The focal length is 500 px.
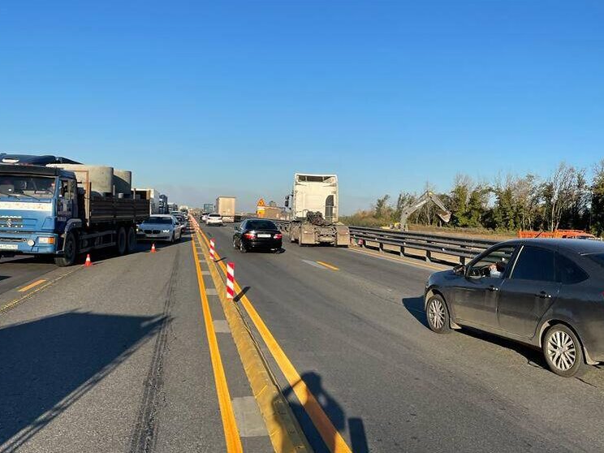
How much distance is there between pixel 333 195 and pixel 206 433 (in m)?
25.2

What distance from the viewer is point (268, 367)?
5787 millimetres

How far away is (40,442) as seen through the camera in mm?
3837

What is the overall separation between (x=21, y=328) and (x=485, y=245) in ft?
48.4

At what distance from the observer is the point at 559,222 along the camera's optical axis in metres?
49.5

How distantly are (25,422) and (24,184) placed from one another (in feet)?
41.5

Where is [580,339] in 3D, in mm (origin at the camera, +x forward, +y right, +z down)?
(5399, 2993, 1219)

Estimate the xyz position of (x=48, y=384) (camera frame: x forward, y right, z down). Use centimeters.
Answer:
(512, -260, 162)

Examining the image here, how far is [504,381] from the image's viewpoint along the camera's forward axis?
18.2 ft

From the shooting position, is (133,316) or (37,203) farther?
(37,203)

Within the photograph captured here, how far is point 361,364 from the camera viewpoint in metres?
6.05

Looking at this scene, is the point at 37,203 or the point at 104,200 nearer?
the point at 37,203

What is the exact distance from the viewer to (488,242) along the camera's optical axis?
17.5 meters

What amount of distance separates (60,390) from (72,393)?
0.53 feet

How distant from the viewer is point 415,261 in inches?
848

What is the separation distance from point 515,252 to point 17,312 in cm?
813

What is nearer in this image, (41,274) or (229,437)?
(229,437)

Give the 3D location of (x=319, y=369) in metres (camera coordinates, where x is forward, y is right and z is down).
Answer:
(5.78, 0.20, 1.65)

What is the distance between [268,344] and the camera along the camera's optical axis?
6.87 meters

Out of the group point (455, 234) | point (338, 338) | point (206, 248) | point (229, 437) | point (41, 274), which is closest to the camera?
point (229, 437)

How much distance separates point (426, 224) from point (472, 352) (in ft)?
203

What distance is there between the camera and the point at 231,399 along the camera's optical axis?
190 inches

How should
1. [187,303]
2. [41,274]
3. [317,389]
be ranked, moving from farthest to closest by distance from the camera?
[41,274], [187,303], [317,389]
